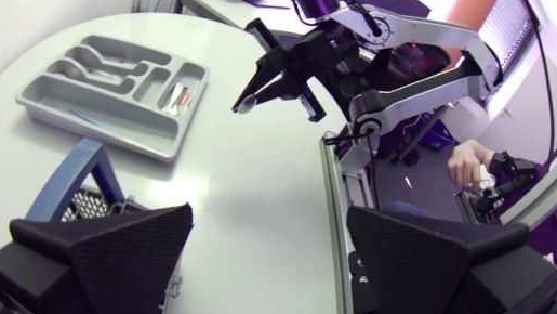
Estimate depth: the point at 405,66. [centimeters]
Around 156.9 cm
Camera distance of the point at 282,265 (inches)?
Around 13.2 in
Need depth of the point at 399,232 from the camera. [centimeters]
Around 6.9 cm
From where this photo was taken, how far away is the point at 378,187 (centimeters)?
Around 167.9 cm
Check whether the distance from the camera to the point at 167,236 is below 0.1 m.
Yes
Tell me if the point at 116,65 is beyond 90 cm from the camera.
No
